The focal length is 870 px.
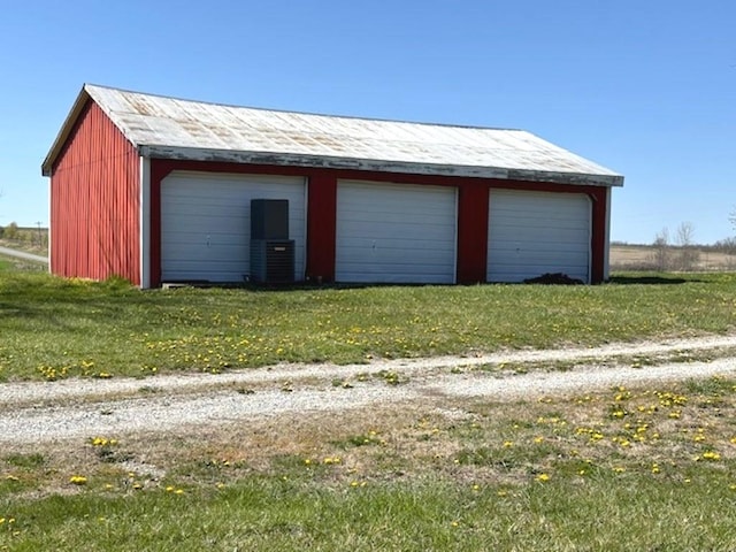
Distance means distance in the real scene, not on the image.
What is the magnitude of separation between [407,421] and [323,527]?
9.53 ft

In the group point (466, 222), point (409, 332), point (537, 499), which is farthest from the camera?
point (466, 222)

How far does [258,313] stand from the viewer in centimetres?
1484

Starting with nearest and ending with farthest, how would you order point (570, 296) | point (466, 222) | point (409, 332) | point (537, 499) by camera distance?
point (537, 499) < point (409, 332) < point (570, 296) < point (466, 222)

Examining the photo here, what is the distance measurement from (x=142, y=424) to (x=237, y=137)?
14835 mm

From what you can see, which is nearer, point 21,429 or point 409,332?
point 21,429

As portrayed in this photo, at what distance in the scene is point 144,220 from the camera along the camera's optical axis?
746 inches

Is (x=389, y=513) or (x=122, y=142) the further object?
(x=122, y=142)

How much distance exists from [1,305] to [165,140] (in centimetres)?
559

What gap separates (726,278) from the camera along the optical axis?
26.4m

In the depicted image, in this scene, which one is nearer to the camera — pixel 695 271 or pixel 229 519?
pixel 229 519

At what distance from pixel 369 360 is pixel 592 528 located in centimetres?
631

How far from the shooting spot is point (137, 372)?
965 cm

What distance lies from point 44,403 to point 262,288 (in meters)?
11.3

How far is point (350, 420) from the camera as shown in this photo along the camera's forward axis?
24.7 ft

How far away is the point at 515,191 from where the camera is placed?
23.7m

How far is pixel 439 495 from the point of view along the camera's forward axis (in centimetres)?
539

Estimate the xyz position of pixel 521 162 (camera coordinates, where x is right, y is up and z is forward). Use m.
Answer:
(4.35, 3.21, 24.50)

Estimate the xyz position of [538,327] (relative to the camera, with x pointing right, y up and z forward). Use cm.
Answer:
(274, -82, 1390)

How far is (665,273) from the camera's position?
30047 millimetres

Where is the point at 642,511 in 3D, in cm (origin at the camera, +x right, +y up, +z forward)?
(162, -139, 512)

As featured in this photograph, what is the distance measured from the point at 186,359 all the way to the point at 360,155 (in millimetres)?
12042

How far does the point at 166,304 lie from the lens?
15.5m
